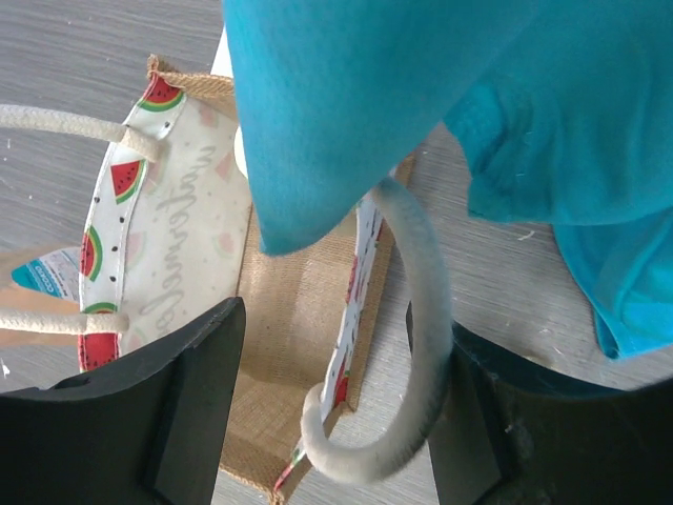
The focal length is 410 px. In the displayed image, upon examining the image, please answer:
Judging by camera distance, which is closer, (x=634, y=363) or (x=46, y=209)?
(x=634, y=363)

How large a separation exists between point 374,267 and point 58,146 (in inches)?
13.99

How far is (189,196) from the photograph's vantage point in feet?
0.996

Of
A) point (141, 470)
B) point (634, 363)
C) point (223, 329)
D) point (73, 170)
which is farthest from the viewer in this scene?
point (73, 170)

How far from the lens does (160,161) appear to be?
0.262 m

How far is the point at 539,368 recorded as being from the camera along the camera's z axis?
83mm

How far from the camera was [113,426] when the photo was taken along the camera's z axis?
0.205 ft

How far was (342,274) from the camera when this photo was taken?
0.347 meters

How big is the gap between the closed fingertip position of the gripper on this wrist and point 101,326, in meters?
0.160

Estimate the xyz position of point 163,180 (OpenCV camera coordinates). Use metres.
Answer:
(-0.111, -0.051, 0.274)

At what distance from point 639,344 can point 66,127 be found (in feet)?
1.222

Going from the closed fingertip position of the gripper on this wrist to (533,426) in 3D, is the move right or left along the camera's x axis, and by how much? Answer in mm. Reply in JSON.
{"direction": "right", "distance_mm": 31}

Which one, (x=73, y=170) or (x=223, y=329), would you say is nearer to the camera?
(x=223, y=329)

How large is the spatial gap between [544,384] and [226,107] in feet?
0.828

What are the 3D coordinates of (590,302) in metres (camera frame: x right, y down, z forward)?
(0.191, 0.033, 0.302)

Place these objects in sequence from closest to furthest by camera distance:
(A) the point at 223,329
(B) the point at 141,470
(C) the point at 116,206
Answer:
(B) the point at 141,470 < (A) the point at 223,329 < (C) the point at 116,206

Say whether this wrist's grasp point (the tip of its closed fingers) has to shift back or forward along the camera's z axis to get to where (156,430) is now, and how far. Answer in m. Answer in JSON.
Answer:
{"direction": "back", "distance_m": 0.071}

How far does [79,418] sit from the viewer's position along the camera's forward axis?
5.4 cm

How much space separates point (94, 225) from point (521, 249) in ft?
0.963

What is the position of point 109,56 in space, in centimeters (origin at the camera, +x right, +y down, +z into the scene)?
(-22.3, -20.2, 41.2)

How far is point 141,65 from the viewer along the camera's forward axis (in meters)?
0.402

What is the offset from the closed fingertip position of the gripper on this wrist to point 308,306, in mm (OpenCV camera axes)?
(-17, 24, 205)

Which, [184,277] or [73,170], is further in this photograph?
[73,170]

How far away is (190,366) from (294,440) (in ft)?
0.592

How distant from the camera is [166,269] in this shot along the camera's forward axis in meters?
0.292

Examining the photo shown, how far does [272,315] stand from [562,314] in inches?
9.10

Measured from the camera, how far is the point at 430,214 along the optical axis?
1.090 feet
